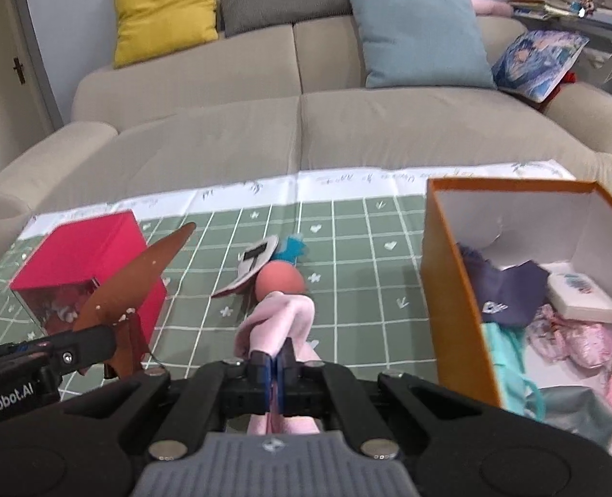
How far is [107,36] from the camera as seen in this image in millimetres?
1239

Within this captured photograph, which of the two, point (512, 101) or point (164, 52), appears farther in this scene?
point (164, 52)

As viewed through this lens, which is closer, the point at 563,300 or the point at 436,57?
the point at 563,300

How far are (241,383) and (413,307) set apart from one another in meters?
0.296

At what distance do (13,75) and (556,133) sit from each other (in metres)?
3.433

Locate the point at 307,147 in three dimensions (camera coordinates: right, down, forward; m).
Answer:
(0.006, -0.214, 0.747)

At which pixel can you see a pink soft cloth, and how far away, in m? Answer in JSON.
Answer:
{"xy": [281, 321], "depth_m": 0.127}

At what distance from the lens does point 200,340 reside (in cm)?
35.5

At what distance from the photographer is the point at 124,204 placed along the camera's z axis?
654 millimetres

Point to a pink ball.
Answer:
(281, 284)

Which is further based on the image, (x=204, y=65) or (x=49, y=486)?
(x=204, y=65)

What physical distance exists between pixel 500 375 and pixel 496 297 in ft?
0.210

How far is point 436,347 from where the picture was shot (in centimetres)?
30.4

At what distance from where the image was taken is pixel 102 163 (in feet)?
2.998

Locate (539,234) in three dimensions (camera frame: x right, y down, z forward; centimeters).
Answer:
(26.6, -1.8, 34.9)

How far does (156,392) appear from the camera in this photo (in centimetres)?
7.5

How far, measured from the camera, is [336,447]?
56 mm

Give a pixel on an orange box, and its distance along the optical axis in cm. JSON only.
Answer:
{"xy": [450, 273], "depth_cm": 25.5}

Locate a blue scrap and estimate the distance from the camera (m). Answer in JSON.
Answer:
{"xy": [293, 245], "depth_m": 0.409}

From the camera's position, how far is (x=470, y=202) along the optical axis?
0.336 metres

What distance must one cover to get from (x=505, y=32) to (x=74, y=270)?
150.4 centimetres
